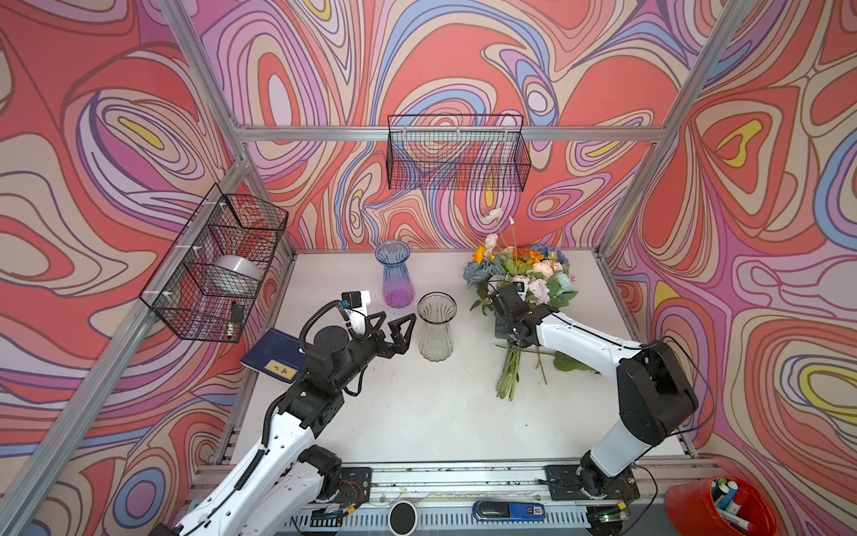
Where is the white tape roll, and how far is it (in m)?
(237, 275), 0.712 m
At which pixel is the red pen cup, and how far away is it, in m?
(723, 504), 0.665 m
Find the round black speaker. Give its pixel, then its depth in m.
(402, 516), 0.663 m
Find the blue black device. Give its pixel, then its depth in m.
(487, 511), 0.665 m
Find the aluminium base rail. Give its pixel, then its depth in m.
(446, 496), 0.735 m
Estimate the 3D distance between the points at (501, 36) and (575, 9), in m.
0.170
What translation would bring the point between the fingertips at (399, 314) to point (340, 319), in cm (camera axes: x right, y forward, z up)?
-9.8, -11.4, 0.3
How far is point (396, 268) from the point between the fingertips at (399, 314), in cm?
23.6
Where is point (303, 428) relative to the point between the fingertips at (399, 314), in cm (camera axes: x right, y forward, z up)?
-12.5, -22.3, -15.2
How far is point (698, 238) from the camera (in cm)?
82.3
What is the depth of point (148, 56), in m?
0.667
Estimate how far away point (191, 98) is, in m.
0.779
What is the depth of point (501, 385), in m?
0.889
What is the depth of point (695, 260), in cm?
83.5
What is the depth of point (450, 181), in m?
1.085
